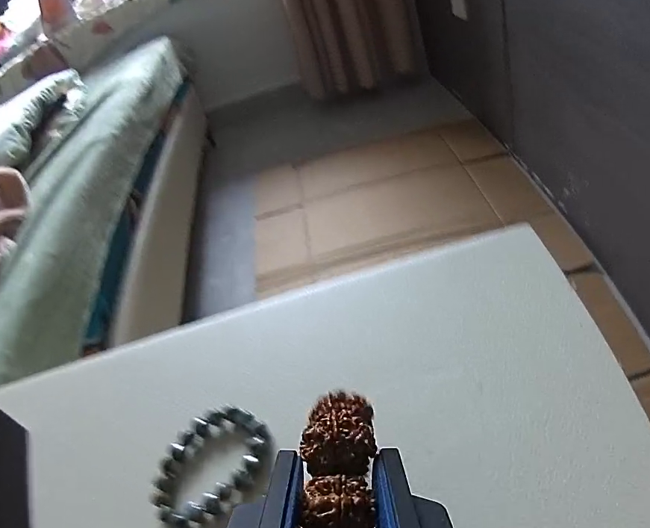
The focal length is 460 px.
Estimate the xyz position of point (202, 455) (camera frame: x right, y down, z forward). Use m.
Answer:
(-0.064, 0.097, 0.217)

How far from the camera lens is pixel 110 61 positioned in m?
1.353

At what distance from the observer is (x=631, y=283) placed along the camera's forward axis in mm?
668

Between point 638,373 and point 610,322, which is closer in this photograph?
point 638,373

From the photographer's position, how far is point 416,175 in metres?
1.130

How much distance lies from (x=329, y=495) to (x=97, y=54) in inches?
68.30

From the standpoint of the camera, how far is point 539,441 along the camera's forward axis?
17.4 centimetres

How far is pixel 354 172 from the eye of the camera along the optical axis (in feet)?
3.965

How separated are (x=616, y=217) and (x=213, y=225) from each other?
95.7 cm

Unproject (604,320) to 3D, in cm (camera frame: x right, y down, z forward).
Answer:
(47.8, 7.7, 68.3)

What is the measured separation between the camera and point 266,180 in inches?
51.22

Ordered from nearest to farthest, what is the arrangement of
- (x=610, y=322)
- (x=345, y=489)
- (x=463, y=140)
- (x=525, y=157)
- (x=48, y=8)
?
1. (x=345, y=489)
2. (x=610, y=322)
3. (x=525, y=157)
4. (x=463, y=140)
5. (x=48, y=8)

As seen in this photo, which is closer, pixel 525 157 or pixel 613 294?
pixel 613 294

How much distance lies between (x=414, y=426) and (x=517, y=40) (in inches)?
36.67

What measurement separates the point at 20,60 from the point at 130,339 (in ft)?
4.738

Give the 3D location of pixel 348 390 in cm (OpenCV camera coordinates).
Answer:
(1.2, 6.2, 22.2)

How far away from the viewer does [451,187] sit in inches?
41.71

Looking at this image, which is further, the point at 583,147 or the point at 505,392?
the point at 583,147

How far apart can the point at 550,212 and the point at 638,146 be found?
0.358 m

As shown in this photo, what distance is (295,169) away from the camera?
1.300m

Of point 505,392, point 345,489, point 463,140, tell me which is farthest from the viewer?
point 463,140

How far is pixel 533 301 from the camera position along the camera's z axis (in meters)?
0.227

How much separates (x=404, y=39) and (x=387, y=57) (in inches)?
3.67
